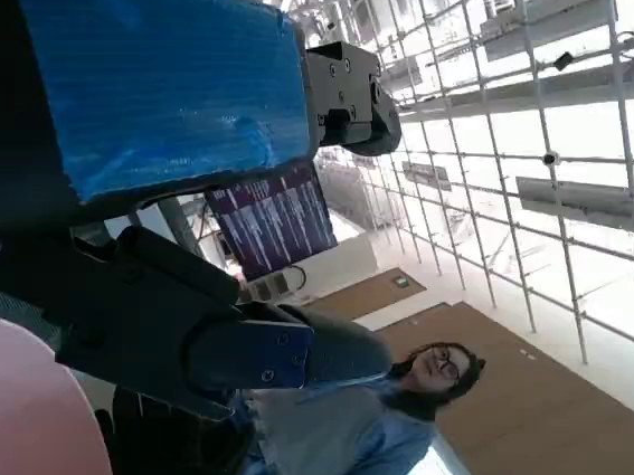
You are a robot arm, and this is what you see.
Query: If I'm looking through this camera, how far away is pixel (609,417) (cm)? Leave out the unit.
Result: 227.6
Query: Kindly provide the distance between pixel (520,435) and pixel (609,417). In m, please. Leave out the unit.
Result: 0.470
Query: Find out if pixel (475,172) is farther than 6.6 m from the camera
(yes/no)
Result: no
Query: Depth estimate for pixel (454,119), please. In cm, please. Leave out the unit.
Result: 392.0
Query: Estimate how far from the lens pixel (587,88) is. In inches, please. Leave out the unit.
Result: 100.3
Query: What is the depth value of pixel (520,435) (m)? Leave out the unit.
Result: 2.311
